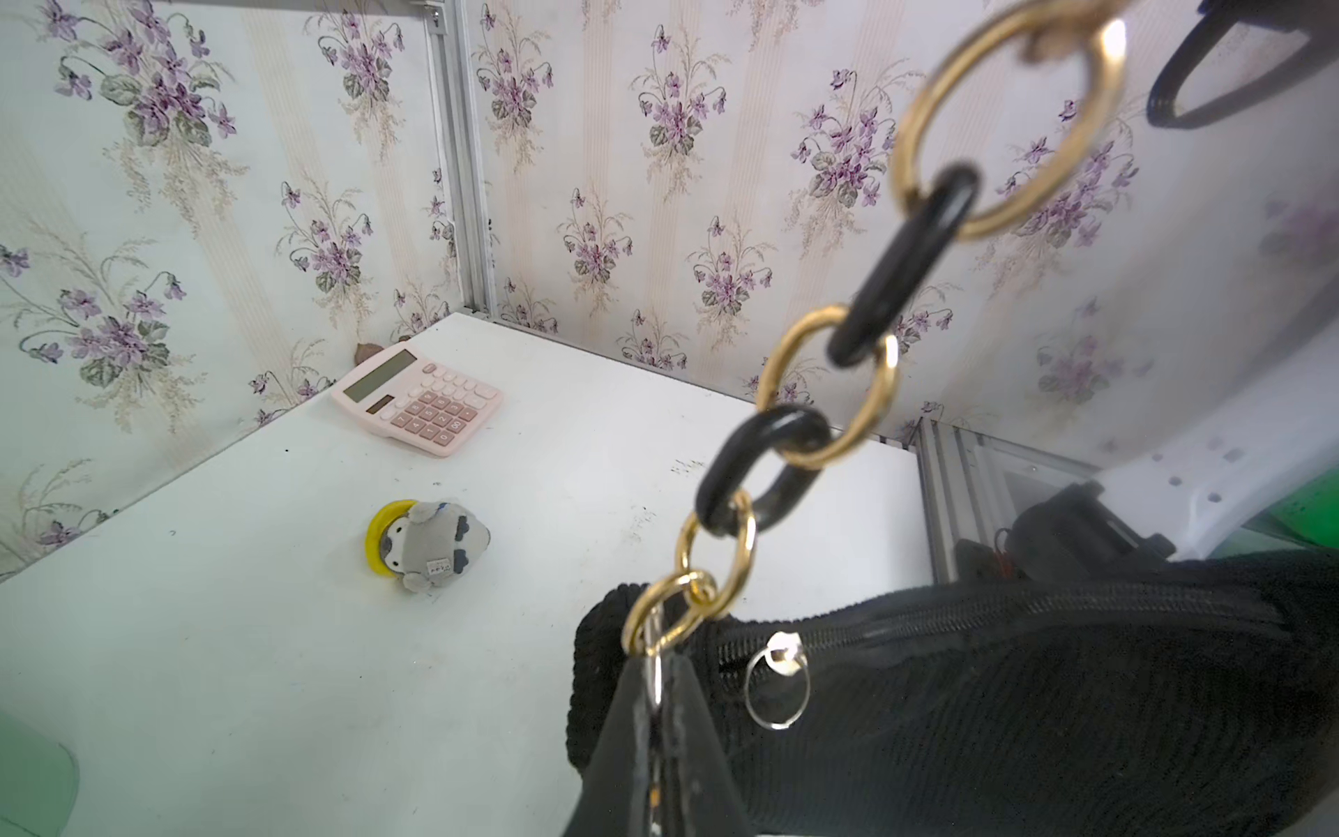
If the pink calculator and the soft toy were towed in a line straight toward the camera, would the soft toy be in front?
Yes.
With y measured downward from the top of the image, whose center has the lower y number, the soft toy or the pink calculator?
The pink calculator.
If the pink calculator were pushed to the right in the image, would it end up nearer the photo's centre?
Yes.
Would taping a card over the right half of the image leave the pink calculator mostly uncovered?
Yes.
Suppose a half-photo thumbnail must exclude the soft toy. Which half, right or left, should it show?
Right.
